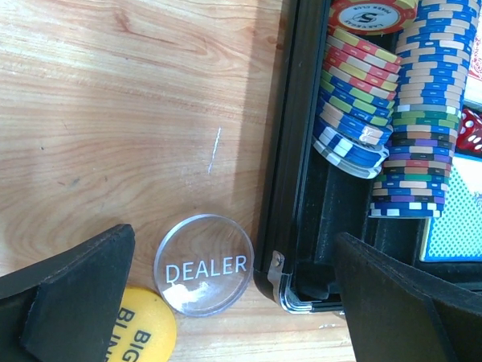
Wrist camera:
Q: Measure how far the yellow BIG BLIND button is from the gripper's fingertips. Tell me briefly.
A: Something like 6.0 cm.
